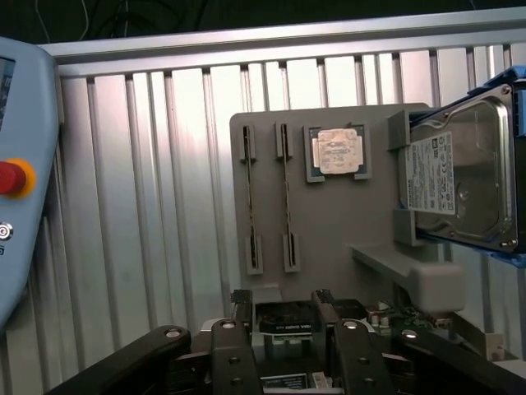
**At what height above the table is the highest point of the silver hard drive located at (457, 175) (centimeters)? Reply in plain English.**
It reaches 15.2 centimetres.

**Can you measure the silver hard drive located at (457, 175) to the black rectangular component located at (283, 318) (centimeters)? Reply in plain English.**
About 17.3 centimetres.

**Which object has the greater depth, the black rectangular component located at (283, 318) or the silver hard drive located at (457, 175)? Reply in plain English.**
The black rectangular component is further.

